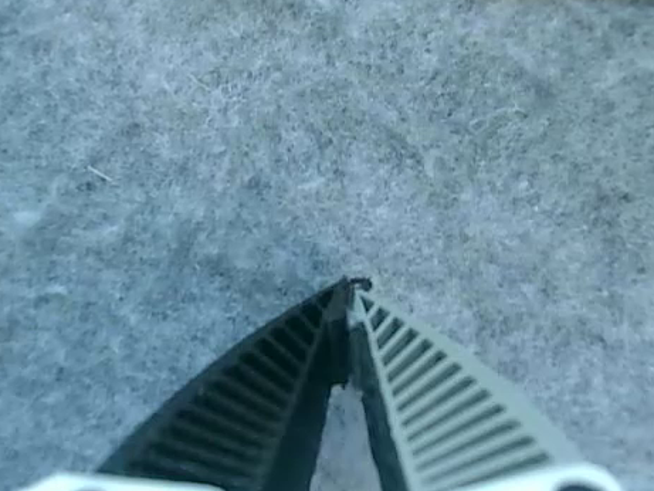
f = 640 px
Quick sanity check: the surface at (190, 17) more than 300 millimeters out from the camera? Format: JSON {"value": false}
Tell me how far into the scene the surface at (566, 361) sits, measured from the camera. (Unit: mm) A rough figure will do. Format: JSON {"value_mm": 127}
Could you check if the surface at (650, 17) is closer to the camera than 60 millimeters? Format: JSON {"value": false}
